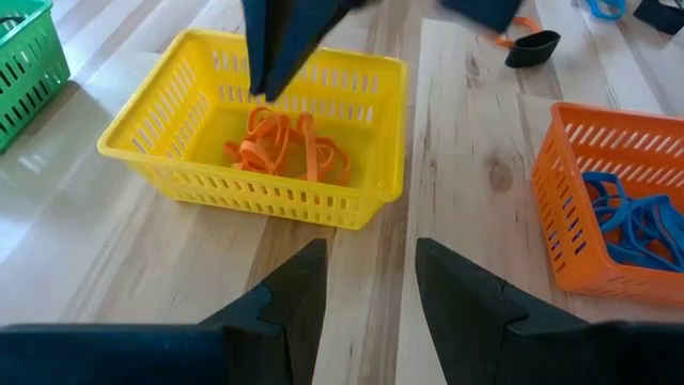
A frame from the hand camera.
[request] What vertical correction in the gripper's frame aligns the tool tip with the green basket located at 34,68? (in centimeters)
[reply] It's 5.7 centimeters up in the gripper's frame.
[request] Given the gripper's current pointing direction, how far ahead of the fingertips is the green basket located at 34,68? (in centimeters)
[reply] About 15.6 centimeters along the axis.
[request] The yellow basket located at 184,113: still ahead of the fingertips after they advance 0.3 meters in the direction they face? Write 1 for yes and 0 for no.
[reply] 0
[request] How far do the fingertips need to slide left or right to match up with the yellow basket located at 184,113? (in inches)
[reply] Around 4.6 inches left.
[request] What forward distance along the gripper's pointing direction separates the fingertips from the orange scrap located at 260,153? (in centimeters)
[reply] 10.5 centimeters along the approach axis.
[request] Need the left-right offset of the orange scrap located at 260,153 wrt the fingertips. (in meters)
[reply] Should be 0.060 meters left.
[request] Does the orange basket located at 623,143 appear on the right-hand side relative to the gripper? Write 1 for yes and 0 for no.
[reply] 1
